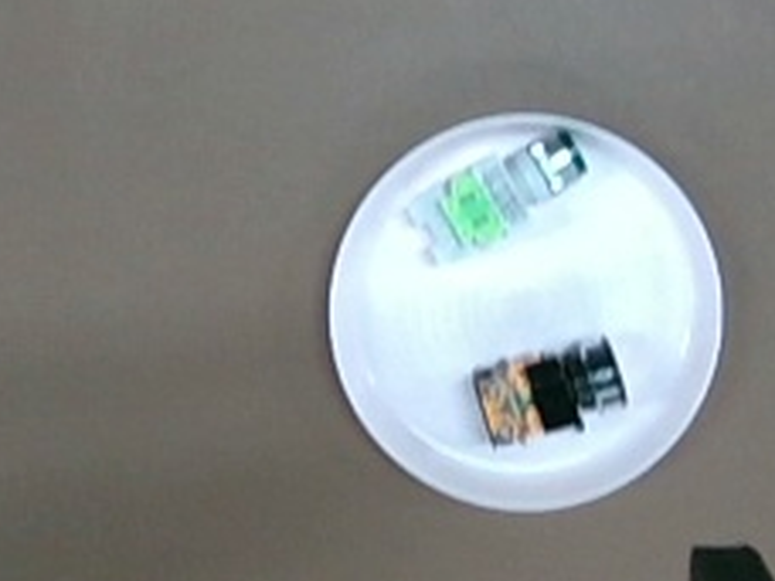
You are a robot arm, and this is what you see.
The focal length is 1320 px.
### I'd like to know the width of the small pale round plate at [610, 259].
18.7 cm

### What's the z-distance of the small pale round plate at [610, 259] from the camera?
63.3 cm

